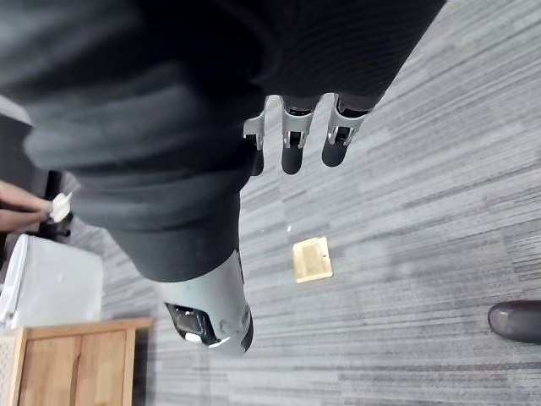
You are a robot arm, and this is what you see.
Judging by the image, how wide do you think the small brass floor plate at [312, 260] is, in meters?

0.113 m

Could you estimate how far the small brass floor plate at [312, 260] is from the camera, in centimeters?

72.4 cm

